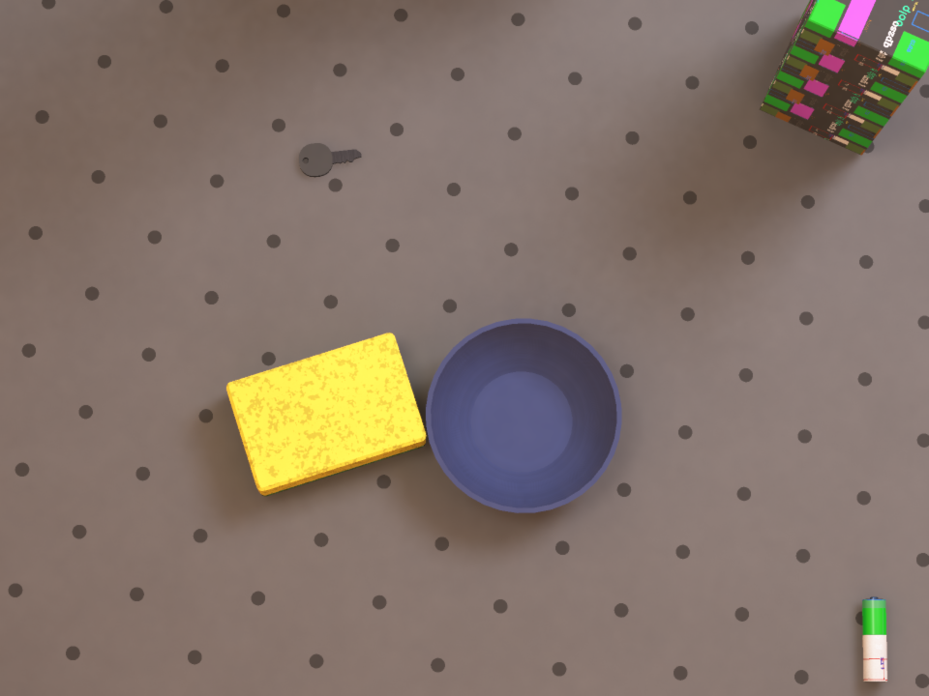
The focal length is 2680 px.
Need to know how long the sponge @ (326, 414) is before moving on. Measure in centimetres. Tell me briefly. Roughly 11 centimeters at its longest.
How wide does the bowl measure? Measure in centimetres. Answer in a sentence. My estimate is 12 centimeters.
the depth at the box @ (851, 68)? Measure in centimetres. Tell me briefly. Depth: 152 centimeters.
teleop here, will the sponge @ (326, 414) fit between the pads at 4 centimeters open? no
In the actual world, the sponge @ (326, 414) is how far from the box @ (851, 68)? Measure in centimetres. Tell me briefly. 37 centimeters or so.
